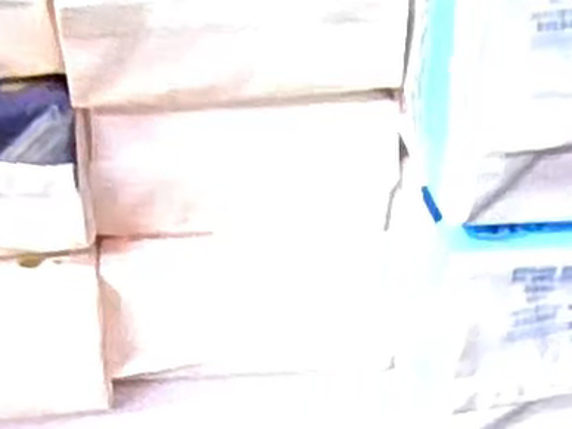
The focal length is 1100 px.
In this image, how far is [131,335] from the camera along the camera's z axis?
329 millimetres

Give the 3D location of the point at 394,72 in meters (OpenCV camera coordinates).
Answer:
(0.030, -0.039, 0.303)

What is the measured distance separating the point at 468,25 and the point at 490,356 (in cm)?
8.8

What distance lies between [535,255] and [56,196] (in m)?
0.130

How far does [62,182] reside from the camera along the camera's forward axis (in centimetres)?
30.1

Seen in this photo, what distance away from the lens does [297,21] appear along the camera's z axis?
0.293 metres

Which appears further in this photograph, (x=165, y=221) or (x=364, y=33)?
(x=165, y=221)

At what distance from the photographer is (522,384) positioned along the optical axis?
0.297 m

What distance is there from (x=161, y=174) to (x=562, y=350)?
0.406 feet

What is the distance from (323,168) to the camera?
0.331 metres

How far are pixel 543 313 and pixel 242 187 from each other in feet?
0.318

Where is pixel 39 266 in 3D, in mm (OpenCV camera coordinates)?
(-72, 15, 321)

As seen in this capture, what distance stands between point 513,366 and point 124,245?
0.402 ft

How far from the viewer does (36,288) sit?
1.054ft

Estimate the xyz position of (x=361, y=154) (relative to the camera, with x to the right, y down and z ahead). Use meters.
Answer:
(0.023, -0.018, 0.329)

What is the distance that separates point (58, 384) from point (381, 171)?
4.54 inches

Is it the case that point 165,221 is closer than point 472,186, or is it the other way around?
point 472,186

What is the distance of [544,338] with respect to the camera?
29.4 centimetres

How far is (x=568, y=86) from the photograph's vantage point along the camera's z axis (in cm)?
26.4

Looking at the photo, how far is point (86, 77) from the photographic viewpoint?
0.961 feet
